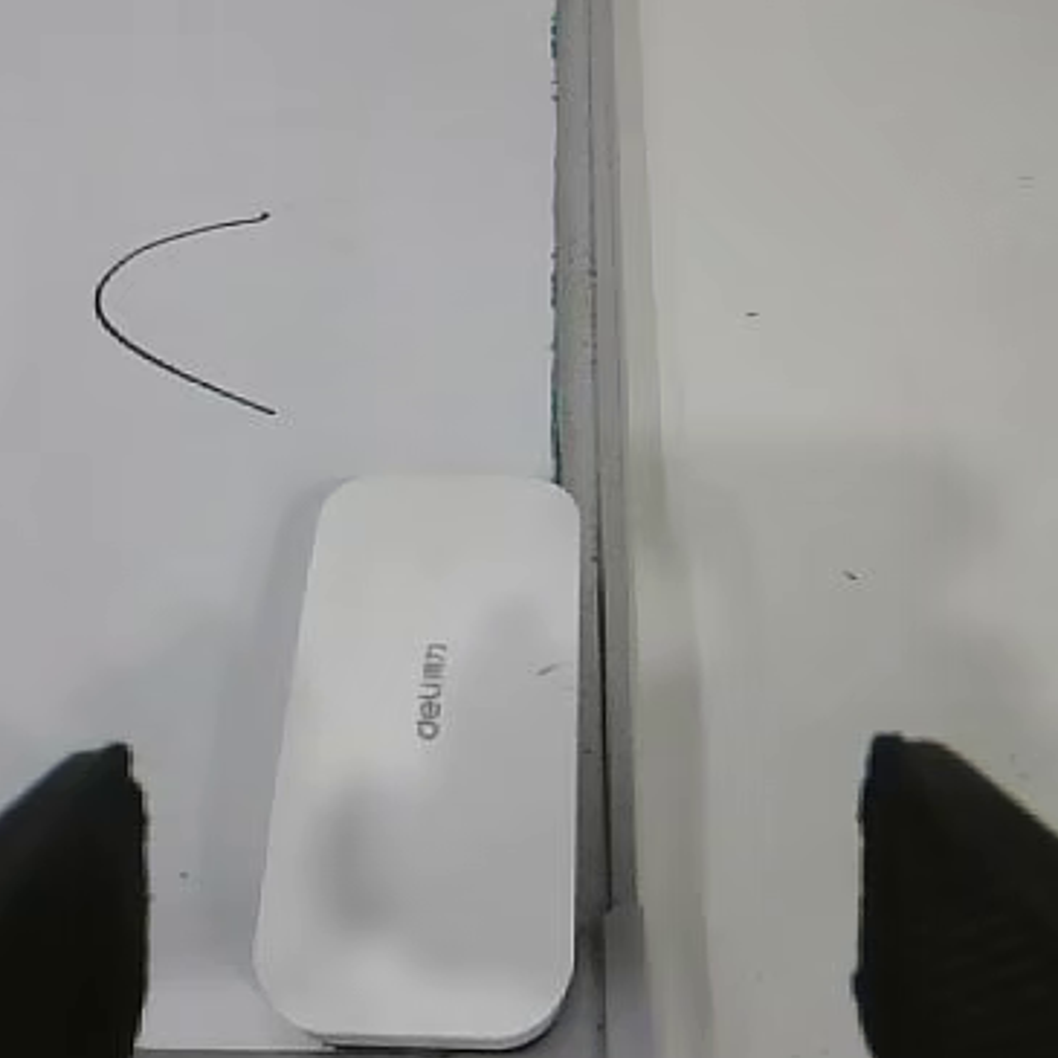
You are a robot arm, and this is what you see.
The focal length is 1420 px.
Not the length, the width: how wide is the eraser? 0.061 metres.
